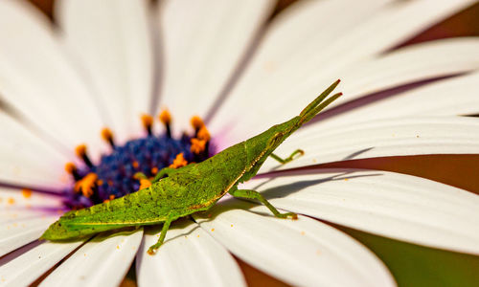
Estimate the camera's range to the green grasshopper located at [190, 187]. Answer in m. Depth: 0.060m.
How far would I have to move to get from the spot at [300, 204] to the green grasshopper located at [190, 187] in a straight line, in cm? Somewhere around 0.8cm.
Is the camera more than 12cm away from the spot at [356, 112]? Nope.
